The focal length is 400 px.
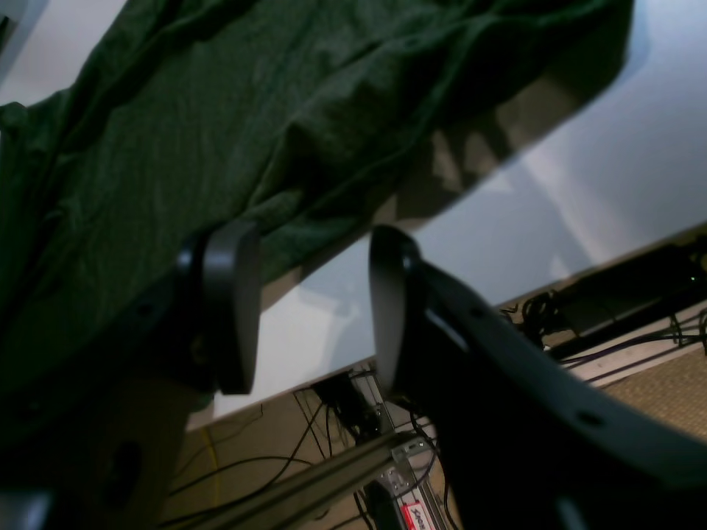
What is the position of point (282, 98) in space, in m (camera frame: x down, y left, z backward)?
(-0.097, 0.042, -0.232)

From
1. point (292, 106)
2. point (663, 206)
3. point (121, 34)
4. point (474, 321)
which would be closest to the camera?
point (474, 321)

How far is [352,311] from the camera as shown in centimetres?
20.5

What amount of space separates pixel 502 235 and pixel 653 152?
0.187 feet

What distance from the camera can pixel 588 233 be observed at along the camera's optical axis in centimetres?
15.9

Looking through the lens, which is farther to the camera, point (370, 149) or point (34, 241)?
point (34, 241)

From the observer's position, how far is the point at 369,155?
7.73 inches

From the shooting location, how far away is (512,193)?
174 millimetres

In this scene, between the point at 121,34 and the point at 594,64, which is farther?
the point at 121,34

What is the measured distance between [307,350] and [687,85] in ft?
0.621

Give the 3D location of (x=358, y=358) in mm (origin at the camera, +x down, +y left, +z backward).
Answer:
(46, -2, -200)

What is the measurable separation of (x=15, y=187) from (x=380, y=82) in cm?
44.5

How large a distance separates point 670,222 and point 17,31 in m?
0.768

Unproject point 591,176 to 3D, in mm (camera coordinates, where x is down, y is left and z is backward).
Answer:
(-34, -90, -165)

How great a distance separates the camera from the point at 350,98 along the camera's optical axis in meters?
0.187

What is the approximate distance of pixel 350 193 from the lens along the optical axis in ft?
0.647

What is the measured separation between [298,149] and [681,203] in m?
0.155

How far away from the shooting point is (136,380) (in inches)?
2.56

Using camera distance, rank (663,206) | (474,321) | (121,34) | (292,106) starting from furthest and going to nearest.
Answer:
(121,34), (292,106), (663,206), (474,321)

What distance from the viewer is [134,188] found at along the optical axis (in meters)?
0.299

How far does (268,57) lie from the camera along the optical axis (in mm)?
244

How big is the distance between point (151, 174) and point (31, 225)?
0.199 m
